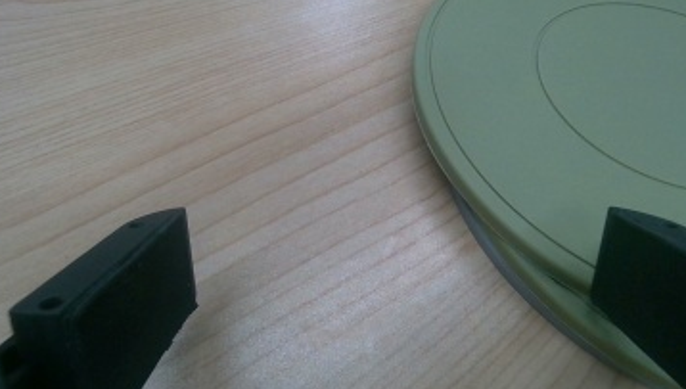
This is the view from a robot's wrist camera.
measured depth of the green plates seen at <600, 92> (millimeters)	122
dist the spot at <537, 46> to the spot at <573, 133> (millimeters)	40
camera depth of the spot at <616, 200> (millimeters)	98
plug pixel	plug not found
